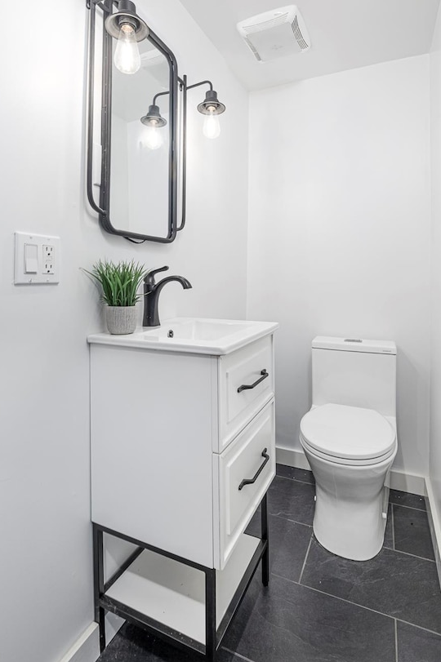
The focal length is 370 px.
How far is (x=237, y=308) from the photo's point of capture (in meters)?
2.22

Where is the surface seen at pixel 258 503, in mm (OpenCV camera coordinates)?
(125, 567, 1225)

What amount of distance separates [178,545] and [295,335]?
1.48 meters

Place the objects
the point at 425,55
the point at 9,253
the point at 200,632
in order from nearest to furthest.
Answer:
the point at 9,253 → the point at 200,632 → the point at 425,55

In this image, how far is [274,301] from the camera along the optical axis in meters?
2.31

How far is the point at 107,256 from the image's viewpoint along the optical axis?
1166mm

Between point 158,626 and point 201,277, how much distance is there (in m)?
1.32

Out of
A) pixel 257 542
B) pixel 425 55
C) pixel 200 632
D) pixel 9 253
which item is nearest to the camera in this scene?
pixel 9 253

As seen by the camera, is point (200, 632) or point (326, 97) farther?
point (326, 97)

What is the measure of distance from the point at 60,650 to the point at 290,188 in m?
2.28

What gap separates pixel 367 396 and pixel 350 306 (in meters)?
0.52

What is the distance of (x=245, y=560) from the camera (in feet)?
4.33

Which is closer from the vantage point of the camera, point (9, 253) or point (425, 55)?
point (9, 253)

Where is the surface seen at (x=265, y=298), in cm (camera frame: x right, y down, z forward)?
(29, -21, 234)

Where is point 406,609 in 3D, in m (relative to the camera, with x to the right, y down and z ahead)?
(0.65, 0.98, 1.31)

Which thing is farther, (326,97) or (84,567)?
(326,97)

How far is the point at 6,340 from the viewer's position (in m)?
0.86

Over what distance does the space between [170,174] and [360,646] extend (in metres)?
1.77

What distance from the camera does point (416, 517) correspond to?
71.2 inches

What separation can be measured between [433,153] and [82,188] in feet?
5.60

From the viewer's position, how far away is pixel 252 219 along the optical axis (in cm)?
234

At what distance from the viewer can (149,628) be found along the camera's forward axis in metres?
1.08

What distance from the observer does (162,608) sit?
1.12 metres
